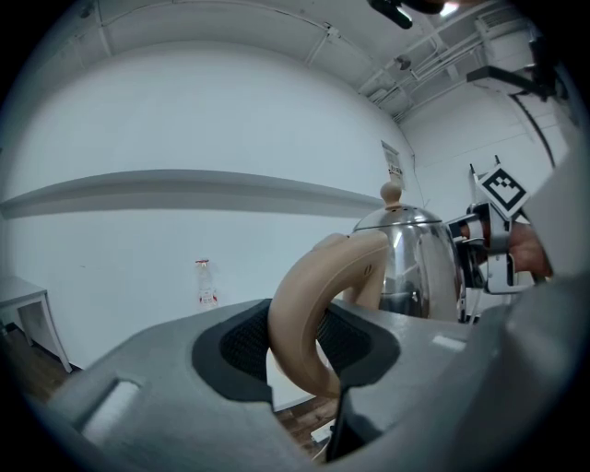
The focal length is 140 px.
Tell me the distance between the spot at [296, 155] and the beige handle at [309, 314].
86.2 cm

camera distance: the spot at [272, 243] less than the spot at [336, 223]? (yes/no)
yes

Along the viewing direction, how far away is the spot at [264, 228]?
81.8 cm

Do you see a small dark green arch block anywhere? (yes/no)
no

